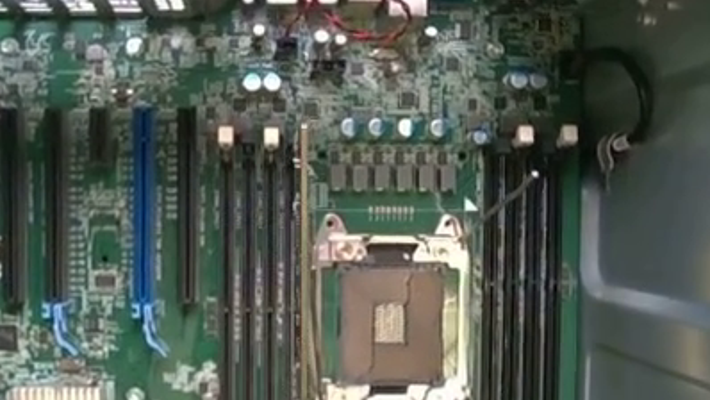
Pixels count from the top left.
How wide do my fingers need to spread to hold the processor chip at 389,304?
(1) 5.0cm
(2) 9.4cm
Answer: 1
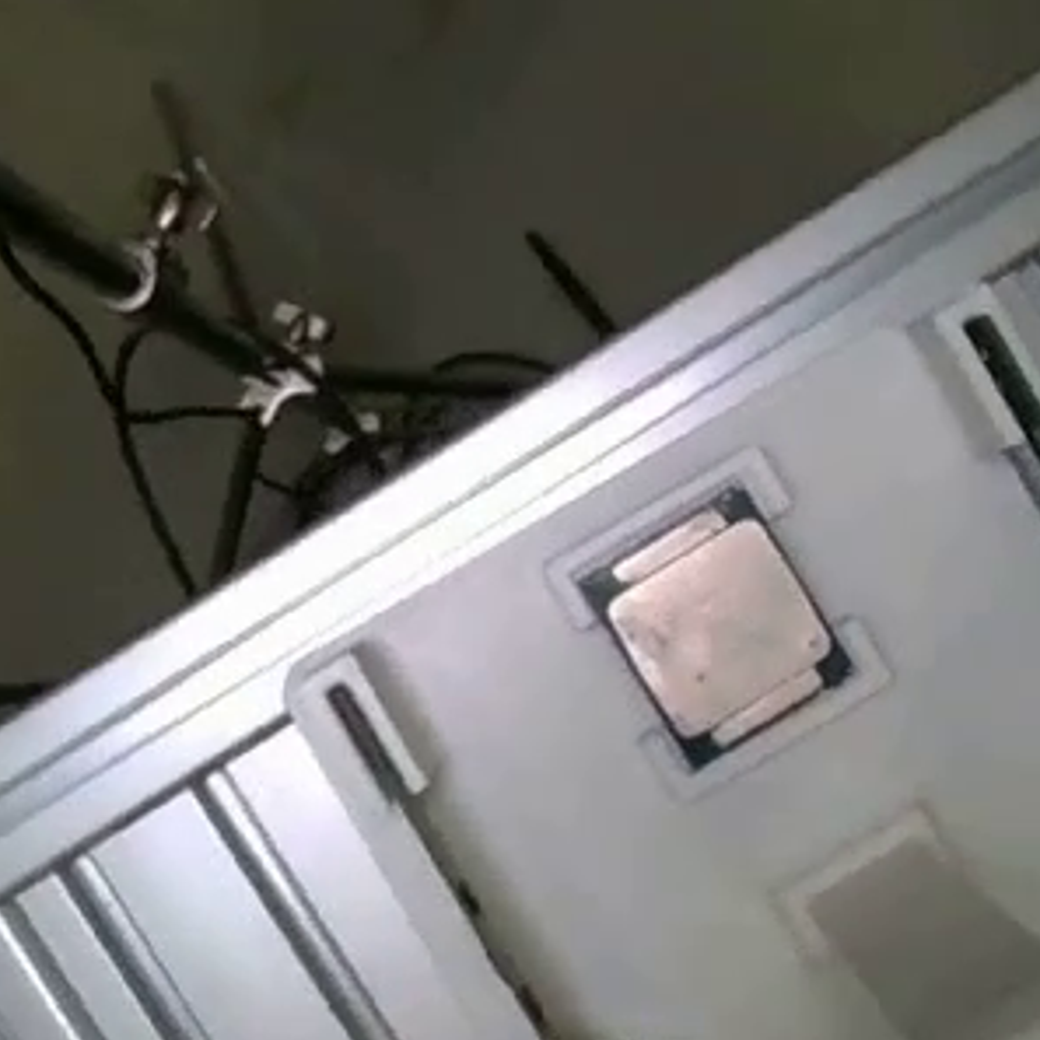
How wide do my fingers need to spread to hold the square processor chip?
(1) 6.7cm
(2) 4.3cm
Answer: 2
